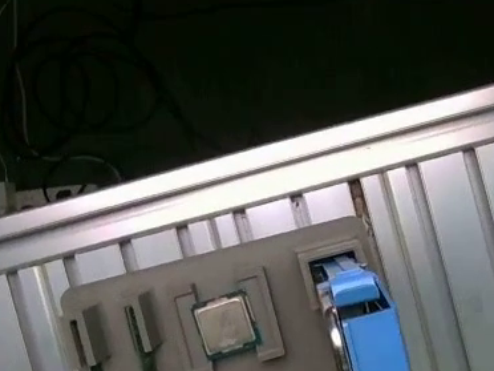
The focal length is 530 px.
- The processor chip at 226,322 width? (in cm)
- approx. 3.4 cm
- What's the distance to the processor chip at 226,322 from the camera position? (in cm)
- approx. 33.4 cm
